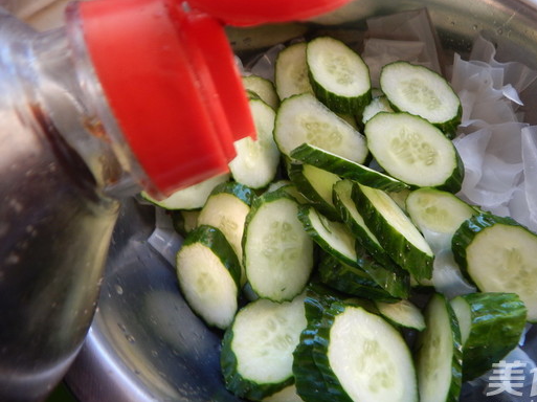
(1) Say the depth of the bottle neck. Roughly is fine.
Solution: Roughly 170 millimetres.
(2) Find out if the red plastic cap near (166,87) is farther than 330 millimetres from the camera
Solution: No.
(3) How far back from the lens is the spot at pixel (205,289)? Roughly is fine.
Solution: Roughly 255 millimetres.
